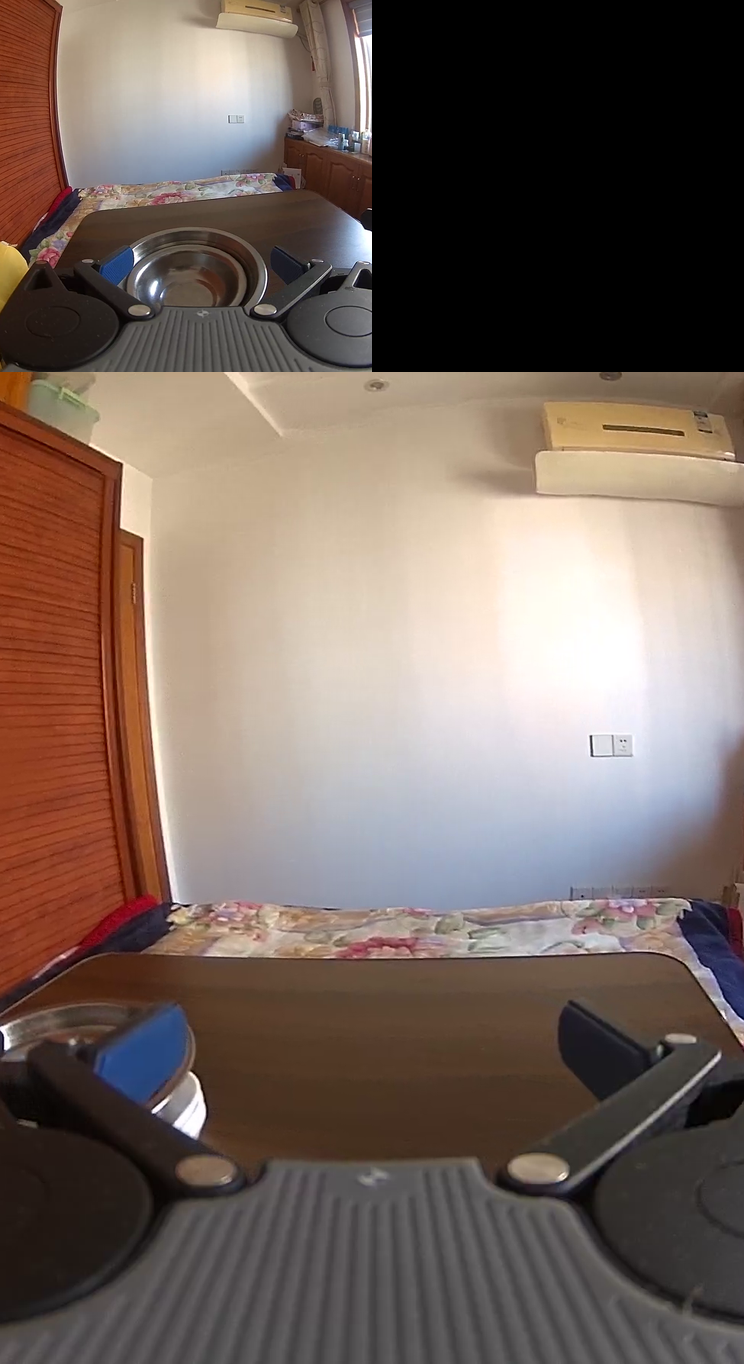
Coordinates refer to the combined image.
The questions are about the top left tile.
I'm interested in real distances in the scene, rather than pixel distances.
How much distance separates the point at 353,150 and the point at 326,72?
2.927 ft

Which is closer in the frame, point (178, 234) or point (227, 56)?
point (178, 234)

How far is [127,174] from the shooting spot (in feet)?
7.18

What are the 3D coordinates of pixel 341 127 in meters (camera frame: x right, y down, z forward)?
(1.425, -0.572, 1.537)

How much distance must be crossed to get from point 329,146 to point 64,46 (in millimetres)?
2824

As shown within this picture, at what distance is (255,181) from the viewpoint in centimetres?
143.1

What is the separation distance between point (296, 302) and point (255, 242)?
33.0 centimetres

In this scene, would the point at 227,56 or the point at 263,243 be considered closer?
the point at 263,243

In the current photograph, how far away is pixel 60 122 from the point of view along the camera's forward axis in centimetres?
194.2

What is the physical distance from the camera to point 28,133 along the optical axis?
32.70 inches

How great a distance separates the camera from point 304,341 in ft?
0.13

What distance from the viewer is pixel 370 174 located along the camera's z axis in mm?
1021

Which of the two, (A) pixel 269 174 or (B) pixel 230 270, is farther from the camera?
(A) pixel 269 174

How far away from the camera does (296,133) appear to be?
6.401 feet

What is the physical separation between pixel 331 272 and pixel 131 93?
218.5cm

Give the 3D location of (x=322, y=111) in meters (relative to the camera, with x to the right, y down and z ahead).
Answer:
(1.462, -0.844, 1.896)

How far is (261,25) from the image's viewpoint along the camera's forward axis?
1635mm
